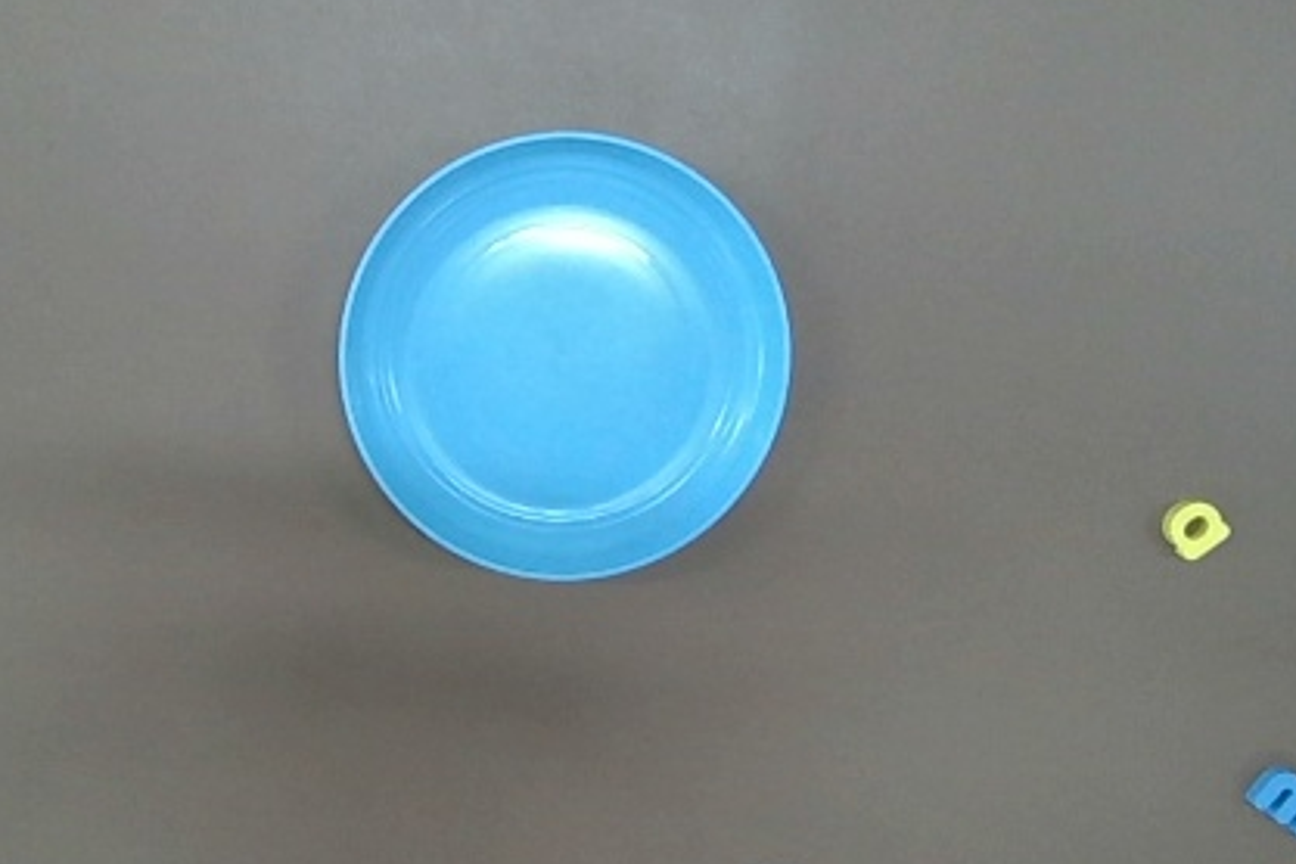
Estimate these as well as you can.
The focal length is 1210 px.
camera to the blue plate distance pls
21.4 inches.
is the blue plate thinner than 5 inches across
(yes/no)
No.
